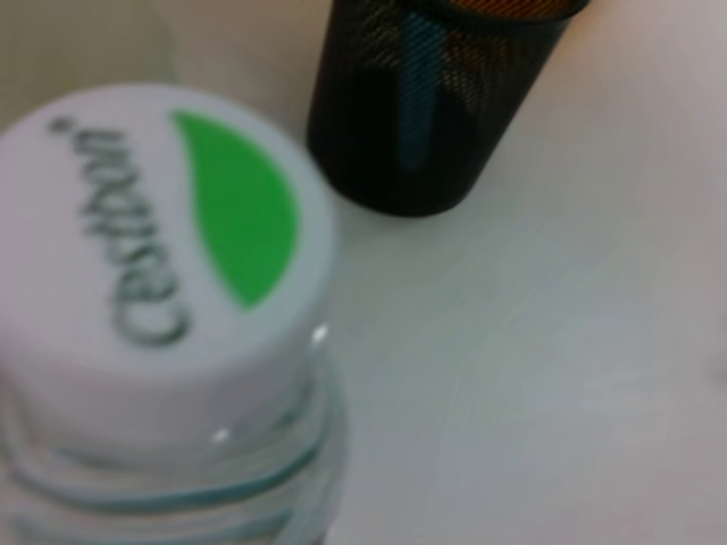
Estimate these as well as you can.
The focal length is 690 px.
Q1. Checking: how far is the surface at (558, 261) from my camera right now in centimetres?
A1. 29.6 cm

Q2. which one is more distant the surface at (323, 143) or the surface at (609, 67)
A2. the surface at (609, 67)

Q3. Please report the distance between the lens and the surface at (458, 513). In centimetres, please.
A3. 23.3 cm

